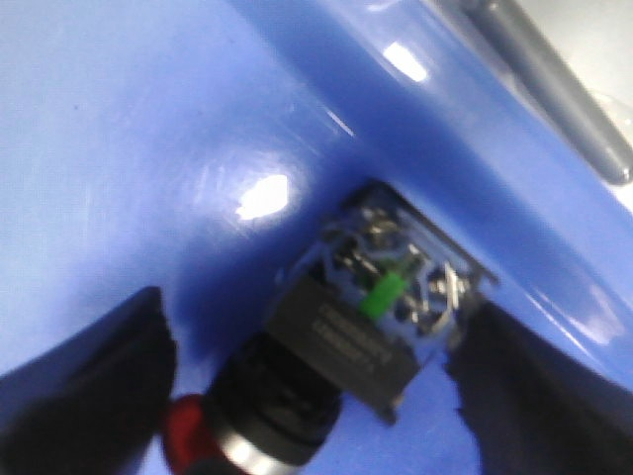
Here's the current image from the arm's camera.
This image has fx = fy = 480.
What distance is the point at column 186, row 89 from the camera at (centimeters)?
I'd estimate 12.1 centimetres.

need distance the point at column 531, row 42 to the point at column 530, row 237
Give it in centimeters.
Approximately 4.3 centimetres.

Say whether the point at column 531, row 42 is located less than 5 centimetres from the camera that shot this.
no

